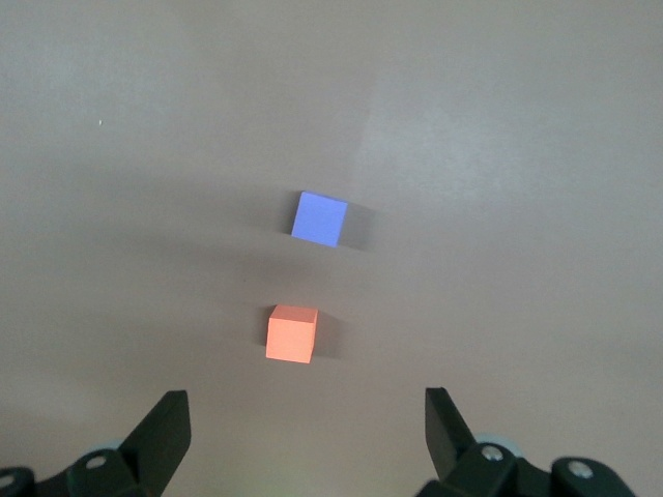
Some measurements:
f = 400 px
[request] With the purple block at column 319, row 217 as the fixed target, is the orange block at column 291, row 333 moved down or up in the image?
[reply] Up.
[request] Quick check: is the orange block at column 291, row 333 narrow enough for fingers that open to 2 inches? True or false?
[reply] False.
